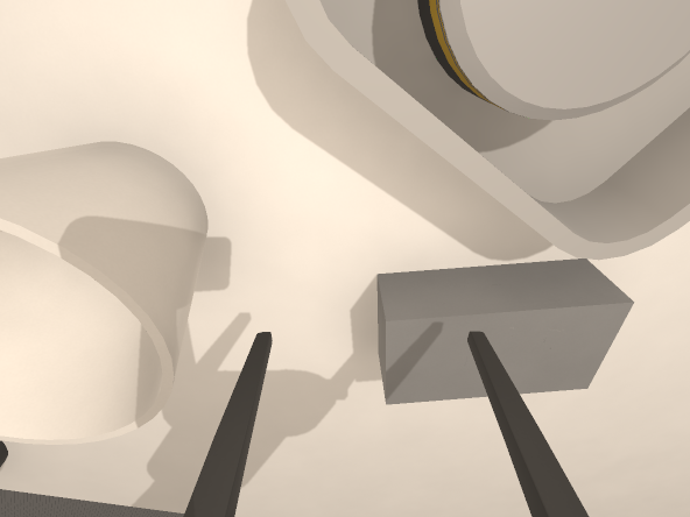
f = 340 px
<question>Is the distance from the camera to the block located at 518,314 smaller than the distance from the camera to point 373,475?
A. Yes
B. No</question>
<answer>A. Yes</answer>
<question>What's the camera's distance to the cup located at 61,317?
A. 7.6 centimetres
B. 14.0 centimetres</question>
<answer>B. 14.0 centimetres</answer>
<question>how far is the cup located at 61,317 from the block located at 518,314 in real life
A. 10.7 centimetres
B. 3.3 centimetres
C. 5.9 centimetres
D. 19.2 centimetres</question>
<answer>D. 19.2 centimetres</answer>
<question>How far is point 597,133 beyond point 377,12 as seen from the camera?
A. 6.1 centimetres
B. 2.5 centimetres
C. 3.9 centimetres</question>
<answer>B. 2.5 centimetres</answer>
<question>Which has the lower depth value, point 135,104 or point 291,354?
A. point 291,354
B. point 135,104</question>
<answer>B. point 135,104</answer>
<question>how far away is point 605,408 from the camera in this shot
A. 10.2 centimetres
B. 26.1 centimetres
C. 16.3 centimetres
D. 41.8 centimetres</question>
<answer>B. 26.1 centimetres</answer>
